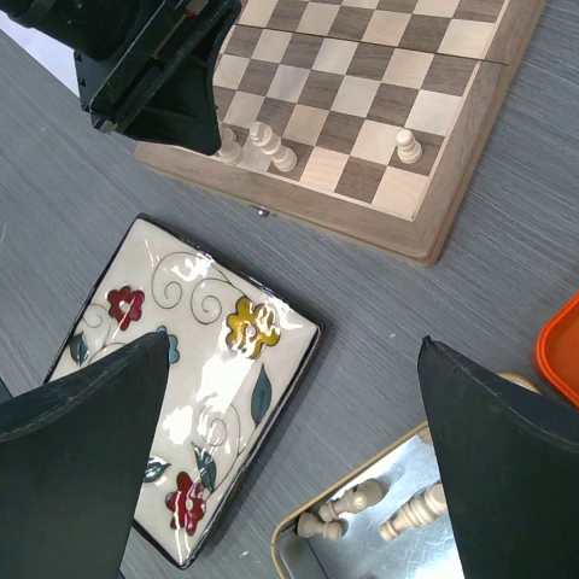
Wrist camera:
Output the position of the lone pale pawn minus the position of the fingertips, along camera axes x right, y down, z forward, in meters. (0.073, -0.112, 0.158)
